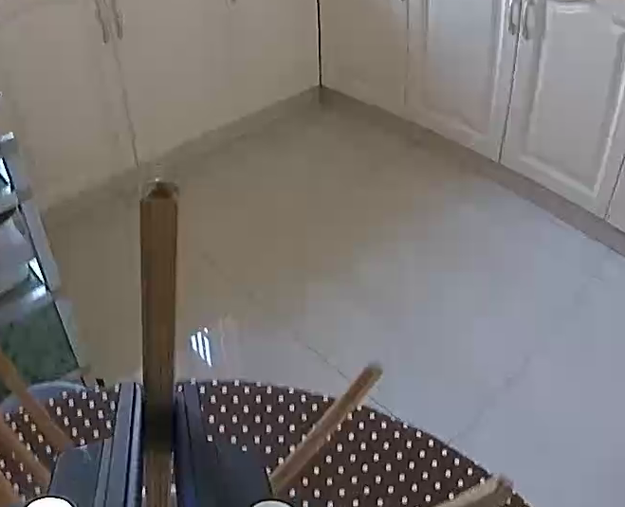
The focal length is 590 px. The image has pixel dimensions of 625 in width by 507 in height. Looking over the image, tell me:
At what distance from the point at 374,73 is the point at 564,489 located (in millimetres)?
1490

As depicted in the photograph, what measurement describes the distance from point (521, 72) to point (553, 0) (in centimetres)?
25.5

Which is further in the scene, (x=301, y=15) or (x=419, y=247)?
(x=301, y=15)

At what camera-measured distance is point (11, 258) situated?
0.89 m

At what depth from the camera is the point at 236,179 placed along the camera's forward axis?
5.962ft

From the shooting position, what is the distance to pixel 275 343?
4.351 feet

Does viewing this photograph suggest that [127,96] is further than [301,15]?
No

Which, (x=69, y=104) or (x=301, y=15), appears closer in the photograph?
(x=69, y=104)

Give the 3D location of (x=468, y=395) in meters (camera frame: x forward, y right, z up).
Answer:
(1.240, 0.356, -0.304)

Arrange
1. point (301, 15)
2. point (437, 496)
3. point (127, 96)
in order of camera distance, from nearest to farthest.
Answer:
1. point (437, 496)
2. point (127, 96)
3. point (301, 15)

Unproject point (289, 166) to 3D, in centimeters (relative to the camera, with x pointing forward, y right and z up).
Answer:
(188.0, -6.9, 27.9)

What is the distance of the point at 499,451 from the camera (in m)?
1.14

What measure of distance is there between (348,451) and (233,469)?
0.30 metres

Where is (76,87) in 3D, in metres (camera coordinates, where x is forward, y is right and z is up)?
(1.480, -0.634, 0.467)

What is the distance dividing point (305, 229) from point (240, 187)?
0.932 feet

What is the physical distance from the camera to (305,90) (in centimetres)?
218.3

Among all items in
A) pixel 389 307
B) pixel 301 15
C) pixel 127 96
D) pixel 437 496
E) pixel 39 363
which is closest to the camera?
pixel 437 496

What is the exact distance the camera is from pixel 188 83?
1.76 meters

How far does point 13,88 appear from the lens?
1.34m

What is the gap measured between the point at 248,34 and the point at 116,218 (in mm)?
760

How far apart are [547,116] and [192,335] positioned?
118.4 centimetres

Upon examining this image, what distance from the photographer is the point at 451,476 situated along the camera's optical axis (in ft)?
1.20

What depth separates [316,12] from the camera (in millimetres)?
2032
